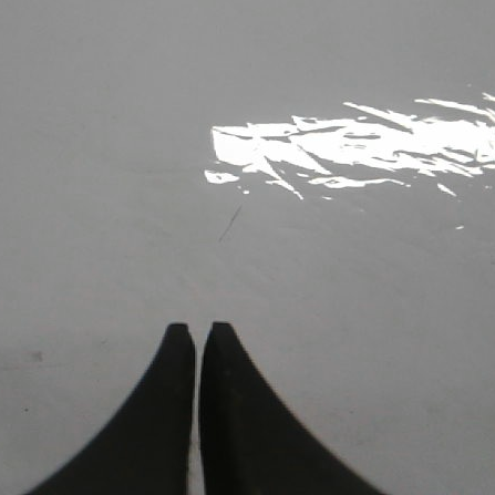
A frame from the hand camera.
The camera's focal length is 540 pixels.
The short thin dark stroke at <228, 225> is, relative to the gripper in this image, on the right.
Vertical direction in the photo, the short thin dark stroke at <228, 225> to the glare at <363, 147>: up.
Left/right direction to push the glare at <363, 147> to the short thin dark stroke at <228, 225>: left.
